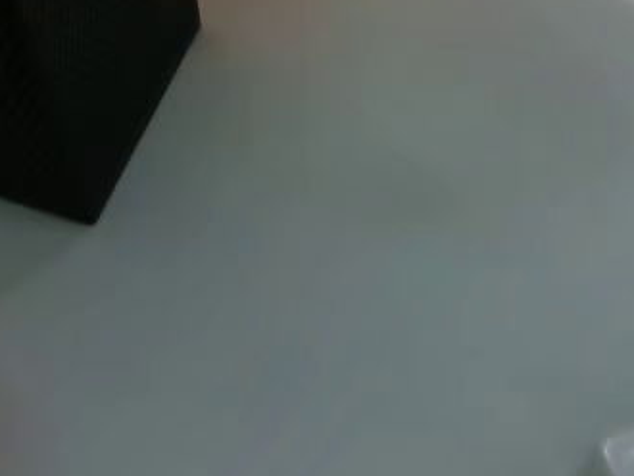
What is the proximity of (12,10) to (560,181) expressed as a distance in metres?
0.142

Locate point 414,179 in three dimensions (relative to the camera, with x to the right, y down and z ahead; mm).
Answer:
(24, -15, 292)

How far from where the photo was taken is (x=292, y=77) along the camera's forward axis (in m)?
0.309

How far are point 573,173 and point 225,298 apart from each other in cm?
9.1

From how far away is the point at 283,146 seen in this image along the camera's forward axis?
0.976ft

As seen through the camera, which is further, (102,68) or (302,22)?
(302,22)

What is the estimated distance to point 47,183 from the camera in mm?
274

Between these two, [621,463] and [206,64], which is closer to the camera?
[621,463]

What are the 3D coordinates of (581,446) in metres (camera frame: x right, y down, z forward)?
(0.056, 0.044, 0.258)

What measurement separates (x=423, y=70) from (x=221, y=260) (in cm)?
7.7

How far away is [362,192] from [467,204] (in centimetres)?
2.6

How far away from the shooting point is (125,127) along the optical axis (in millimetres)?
287

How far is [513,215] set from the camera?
11.28 inches

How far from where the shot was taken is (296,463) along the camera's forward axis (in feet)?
0.838

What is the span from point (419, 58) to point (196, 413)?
11.4 cm

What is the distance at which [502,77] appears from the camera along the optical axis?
308 millimetres

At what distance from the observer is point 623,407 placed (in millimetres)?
262

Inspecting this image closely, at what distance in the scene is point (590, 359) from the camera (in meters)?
0.267

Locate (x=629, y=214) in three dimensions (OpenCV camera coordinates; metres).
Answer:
(0.074, -0.006, 0.287)

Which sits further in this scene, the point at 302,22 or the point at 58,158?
the point at 302,22

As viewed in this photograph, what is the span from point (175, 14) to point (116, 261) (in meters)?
0.066
